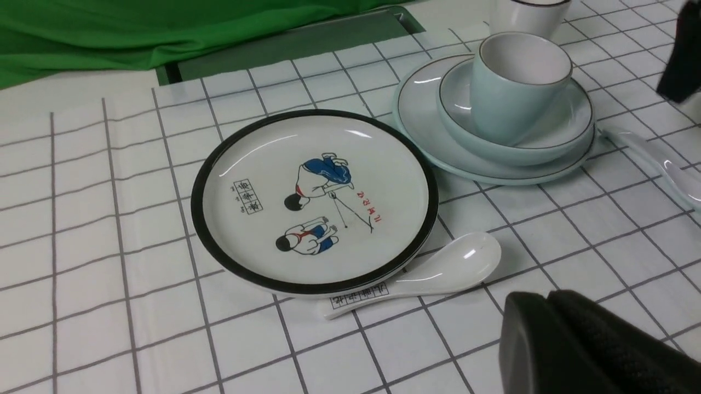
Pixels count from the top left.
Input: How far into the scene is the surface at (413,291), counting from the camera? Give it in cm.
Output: 34.2 centimeters or so.
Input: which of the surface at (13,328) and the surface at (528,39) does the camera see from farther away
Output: I'd go with the surface at (528,39).
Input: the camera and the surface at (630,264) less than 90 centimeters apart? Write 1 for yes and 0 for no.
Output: 1
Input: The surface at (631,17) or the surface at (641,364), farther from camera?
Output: The surface at (631,17) is deeper.
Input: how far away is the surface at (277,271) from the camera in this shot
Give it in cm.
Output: The camera is 35.0 centimeters from the surface at (277,271).
